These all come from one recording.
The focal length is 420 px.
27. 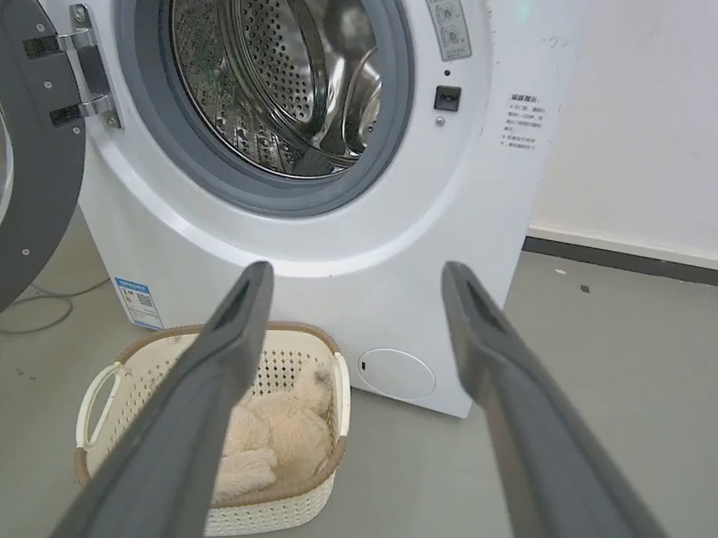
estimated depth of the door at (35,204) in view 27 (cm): 46
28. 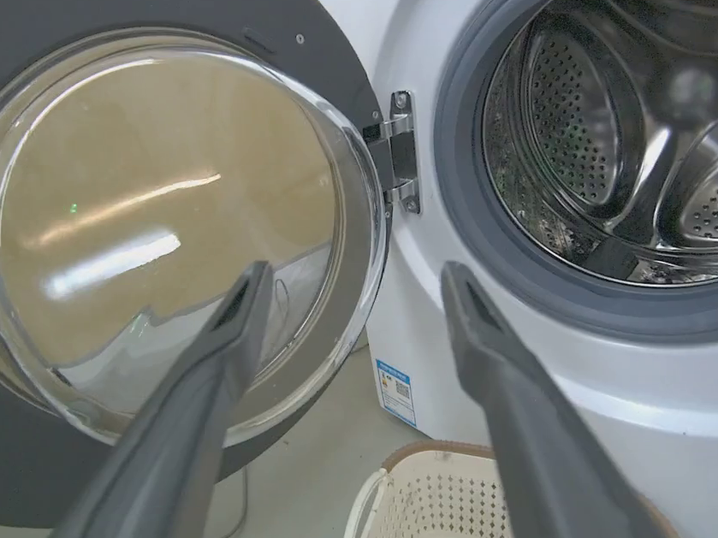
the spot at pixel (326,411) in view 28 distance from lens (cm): 80
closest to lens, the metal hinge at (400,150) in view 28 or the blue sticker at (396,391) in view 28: metal hinge
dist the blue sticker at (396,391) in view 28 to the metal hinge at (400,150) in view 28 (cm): 40
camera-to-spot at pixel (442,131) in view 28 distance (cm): 43
